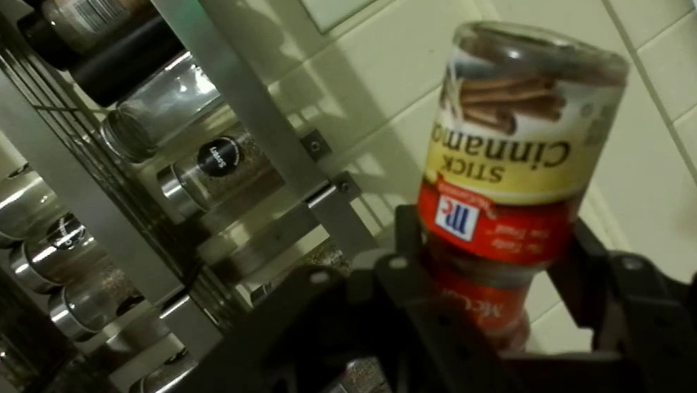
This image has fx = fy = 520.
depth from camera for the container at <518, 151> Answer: That's 12.3 centimetres.
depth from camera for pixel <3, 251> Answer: That's 42.8 centimetres.
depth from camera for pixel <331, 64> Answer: That's 44.9 centimetres.
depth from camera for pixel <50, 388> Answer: That's 38.5 centimetres.
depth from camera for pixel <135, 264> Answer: That's 36.3 centimetres.
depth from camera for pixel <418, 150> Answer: That's 47.0 centimetres.
